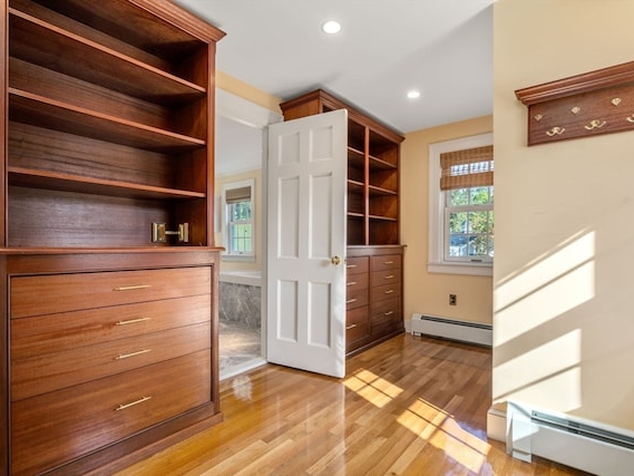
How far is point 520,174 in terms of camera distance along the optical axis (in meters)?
1.76

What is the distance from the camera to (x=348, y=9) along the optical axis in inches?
75.4

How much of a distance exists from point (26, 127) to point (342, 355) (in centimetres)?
236

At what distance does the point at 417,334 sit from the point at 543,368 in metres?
2.19

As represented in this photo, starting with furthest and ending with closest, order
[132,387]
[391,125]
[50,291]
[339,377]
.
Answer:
[391,125]
[339,377]
[132,387]
[50,291]

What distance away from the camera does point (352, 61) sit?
96.6 inches

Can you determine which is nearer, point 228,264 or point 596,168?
point 596,168

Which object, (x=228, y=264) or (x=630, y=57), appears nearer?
(x=630, y=57)

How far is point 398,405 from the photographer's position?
7.16 ft

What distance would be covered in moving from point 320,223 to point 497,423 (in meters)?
1.70

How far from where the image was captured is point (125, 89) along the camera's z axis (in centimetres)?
192

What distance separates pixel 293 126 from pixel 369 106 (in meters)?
0.91

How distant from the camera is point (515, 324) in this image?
5.78ft

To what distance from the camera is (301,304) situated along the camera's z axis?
2.77m

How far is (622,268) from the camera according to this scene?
1.50 meters

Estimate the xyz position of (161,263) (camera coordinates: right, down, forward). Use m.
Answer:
(-0.80, 0.13, 1.72)

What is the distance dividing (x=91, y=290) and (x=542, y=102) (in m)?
2.31

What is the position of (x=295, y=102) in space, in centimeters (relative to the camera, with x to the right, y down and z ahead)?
(-19, -120, 296)

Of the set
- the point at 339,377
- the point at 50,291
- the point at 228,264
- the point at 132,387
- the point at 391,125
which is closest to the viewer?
the point at 50,291

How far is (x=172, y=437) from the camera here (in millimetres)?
1724

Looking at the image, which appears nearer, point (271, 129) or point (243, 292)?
point (271, 129)

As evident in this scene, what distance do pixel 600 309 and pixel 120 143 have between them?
261 cm

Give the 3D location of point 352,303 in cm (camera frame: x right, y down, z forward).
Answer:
(33, 61, 311)
